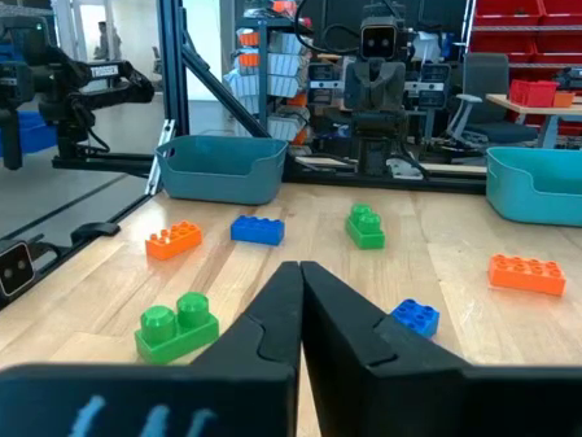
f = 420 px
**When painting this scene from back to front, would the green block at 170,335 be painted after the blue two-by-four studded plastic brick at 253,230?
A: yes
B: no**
A

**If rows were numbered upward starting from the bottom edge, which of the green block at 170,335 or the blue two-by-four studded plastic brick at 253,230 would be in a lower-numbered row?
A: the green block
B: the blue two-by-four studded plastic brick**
A

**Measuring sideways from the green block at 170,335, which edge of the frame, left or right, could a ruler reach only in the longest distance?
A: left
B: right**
B

